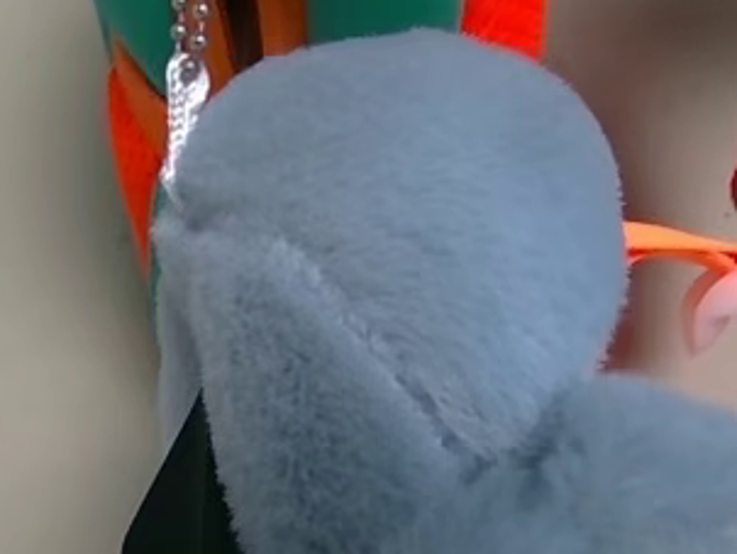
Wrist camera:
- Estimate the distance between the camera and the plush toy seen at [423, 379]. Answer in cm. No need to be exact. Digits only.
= 8
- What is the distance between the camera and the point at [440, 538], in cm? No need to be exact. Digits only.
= 8
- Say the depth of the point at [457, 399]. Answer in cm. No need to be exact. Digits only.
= 8
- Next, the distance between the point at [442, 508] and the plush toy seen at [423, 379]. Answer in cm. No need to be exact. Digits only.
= 1
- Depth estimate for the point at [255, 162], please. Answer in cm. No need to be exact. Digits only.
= 9
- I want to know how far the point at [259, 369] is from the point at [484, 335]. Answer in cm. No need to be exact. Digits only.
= 2
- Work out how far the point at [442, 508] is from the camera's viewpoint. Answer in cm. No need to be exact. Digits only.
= 8
